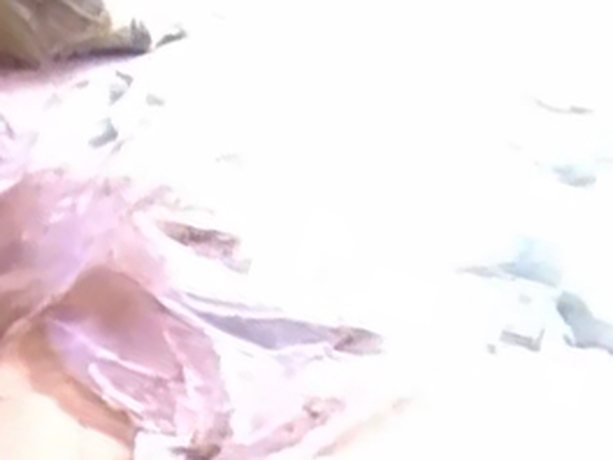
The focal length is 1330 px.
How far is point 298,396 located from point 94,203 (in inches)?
10.24

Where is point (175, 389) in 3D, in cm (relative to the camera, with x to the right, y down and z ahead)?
(-11.5, 14.0, 117.4)

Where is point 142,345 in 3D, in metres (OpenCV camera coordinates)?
(-0.150, 0.106, 1.222)

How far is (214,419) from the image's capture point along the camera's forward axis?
3.727 feet

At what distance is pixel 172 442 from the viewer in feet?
3.712

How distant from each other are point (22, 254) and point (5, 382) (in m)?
0.146

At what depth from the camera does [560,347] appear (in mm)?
1244

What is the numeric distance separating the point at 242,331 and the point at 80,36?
79.0cm

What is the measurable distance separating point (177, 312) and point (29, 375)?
168 millimetres

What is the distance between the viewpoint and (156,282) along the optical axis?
50.09 inches

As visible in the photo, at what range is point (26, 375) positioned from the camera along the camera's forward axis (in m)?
1.272

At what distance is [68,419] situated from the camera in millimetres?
1166

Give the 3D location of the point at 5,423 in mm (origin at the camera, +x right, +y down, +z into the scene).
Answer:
(-266, 173, 1173)

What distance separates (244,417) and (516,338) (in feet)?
0.900

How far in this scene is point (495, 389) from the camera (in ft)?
4.003

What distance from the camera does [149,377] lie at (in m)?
1.184

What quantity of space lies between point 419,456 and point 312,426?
0.093 m

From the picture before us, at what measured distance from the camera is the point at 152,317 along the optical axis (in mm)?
1233
